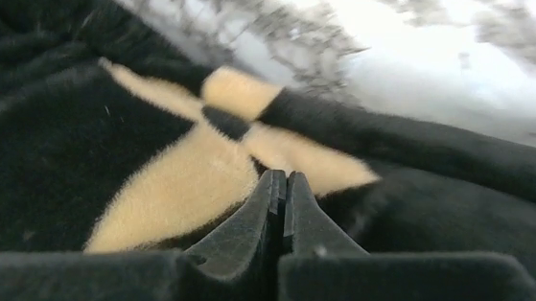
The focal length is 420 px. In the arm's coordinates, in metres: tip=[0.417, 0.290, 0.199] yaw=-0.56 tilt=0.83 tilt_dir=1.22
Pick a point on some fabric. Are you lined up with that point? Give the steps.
Fabric: pixel (491, 14)
Where the gripper would land if lowered vertically: (350, 135)
Error right in the picture: about 0.102 m
Error up in the picture: about 0.088 m
Picture right, in the arm's axes = (cos(yaw), sin(yaw)) = (cos(-0.56), sin(-0.56)) = (0.847, -0.531)
Picture up, in the arm's axes = (-sin(yaw), cos(yaw)) = (0.531, 0.847)
Move = error right * picture right + error up * picture up = 0.102 * (0.847, -0.531) + 0.088 * (0.531, 0.847) = (0.133, 0.020) m
Goal = tip + move = (0.417, 0.290) + (0.133, 0.020) = (0.550, 0.310) m
Length of the move = sqrt(0.133^2 + 0.020^2) = 0.134 m
Lined up (within 0.02 m)? 0.134 >= 0.02, so no
